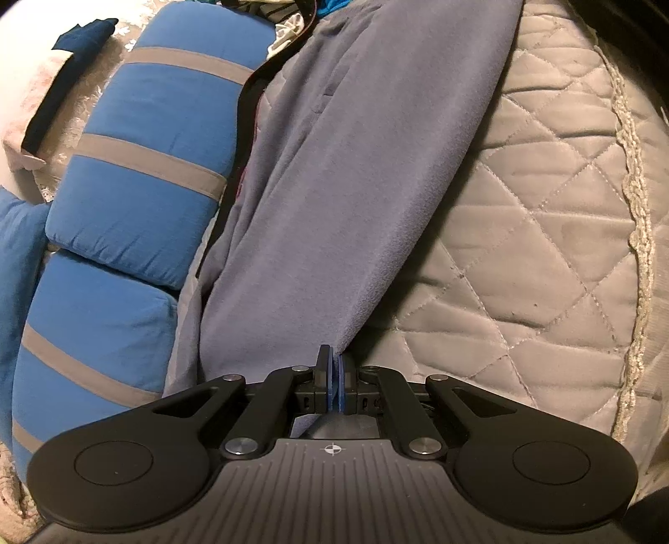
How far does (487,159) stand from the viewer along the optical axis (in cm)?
13.9

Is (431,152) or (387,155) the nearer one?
(431,152)

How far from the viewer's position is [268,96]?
0.429m

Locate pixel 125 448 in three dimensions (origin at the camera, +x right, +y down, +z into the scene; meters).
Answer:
(-0.044, 0.035, 0.048)

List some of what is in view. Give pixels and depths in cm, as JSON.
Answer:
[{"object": "blue striped pillows", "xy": [138, 176], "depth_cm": 42.4}, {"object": "quilted bed cover", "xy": [543, 209], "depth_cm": 11.3}, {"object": "grey garment", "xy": [356, 167], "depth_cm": 17.7}]

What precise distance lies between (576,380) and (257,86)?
0.570 meters

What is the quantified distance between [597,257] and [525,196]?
0.146ft

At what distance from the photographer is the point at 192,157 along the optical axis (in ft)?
1.495

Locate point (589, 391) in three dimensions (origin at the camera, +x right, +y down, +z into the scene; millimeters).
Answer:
(99, 42, 83)

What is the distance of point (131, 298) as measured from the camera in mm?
448

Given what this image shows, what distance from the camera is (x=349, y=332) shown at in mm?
155

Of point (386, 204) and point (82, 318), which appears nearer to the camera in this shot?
point (386, 204)

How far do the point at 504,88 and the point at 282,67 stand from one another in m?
0.464

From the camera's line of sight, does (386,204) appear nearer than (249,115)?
Yes

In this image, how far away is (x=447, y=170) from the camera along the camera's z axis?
0.142m

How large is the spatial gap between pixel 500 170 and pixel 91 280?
0.591 metres

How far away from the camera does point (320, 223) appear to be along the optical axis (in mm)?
187

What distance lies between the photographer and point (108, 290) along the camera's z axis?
43.6cm
